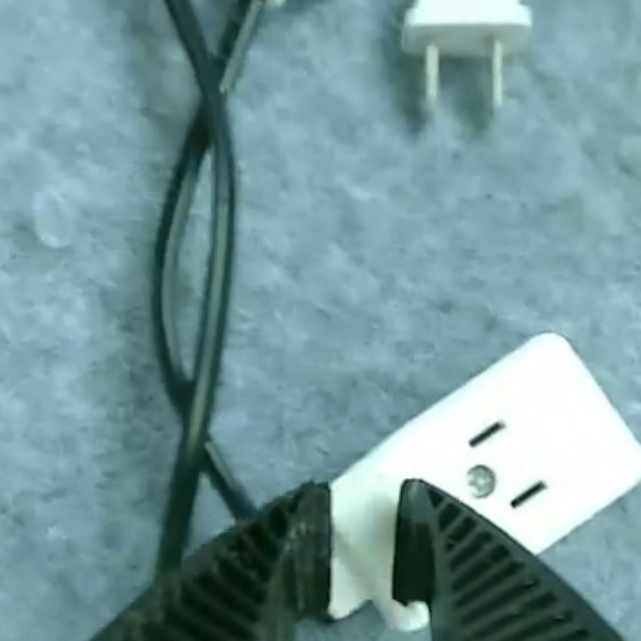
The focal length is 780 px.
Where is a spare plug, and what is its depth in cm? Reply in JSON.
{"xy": [463, 4], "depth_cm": 14.4}
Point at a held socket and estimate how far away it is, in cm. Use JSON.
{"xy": [500, 465], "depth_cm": 13.0}
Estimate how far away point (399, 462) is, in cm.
12.9
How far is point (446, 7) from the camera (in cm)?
14.4
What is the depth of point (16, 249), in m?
0.151
